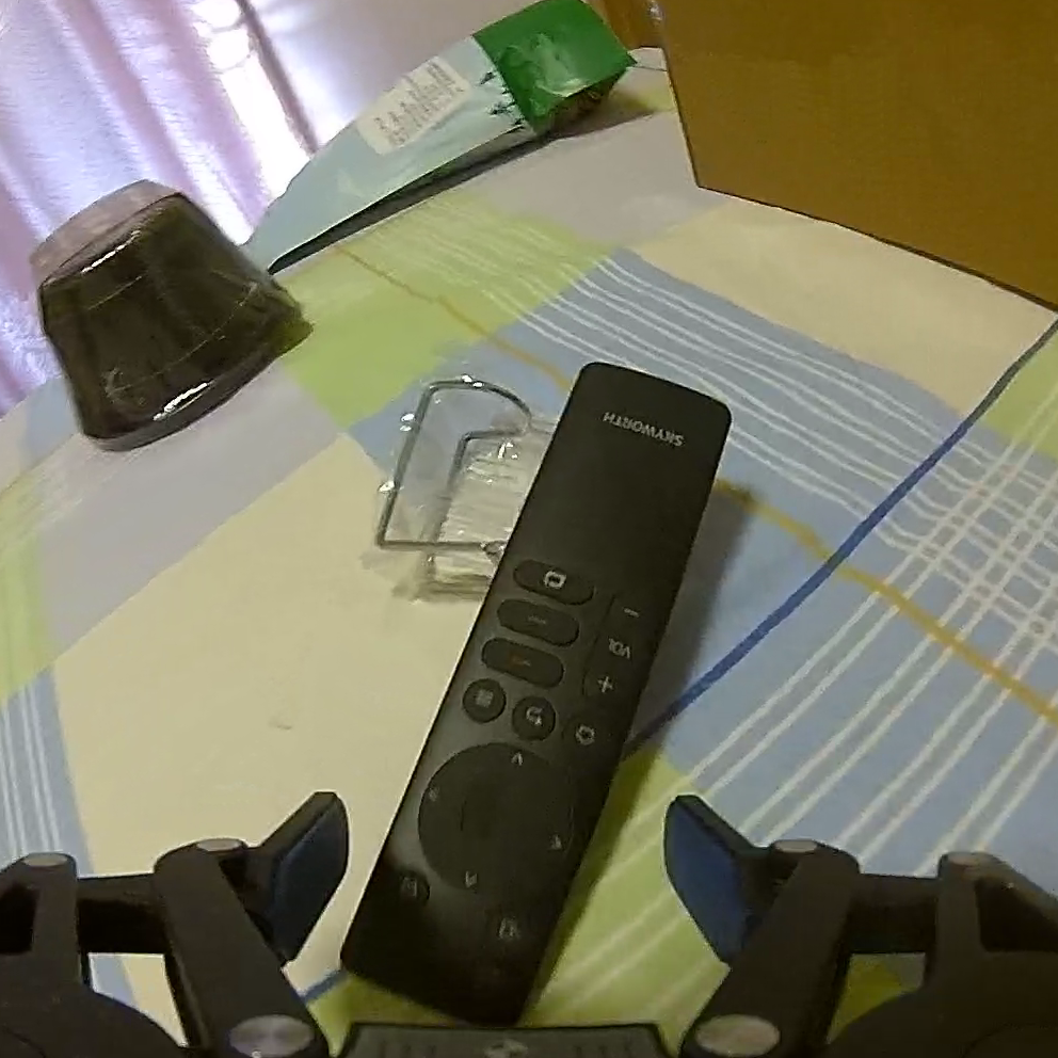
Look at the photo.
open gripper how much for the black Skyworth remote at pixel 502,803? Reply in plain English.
38 millimeters or so.
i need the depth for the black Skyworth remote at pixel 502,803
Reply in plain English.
It's about 158 millimeters away.
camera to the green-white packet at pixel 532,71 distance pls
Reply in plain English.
Its depth is about 404 millimeters.
